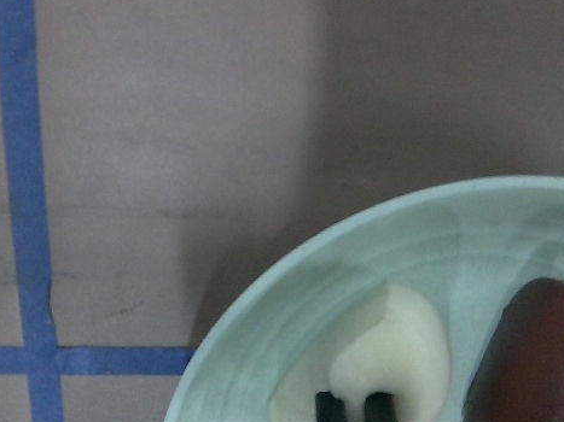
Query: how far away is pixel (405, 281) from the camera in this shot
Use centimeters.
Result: Somewhere near 17.1 cm.
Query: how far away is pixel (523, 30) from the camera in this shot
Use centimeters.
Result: Somewhere near 15.4 cm.
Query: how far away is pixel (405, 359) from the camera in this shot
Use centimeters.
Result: Somewhere near 16.0 cm.
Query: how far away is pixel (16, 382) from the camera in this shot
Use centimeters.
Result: Somewhere near 18.1 cm.
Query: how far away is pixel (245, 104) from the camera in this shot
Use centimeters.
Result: Somewhere near 15.8 cm.
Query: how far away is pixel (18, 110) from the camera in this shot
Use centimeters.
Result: Somewhere near 15.7 cm.
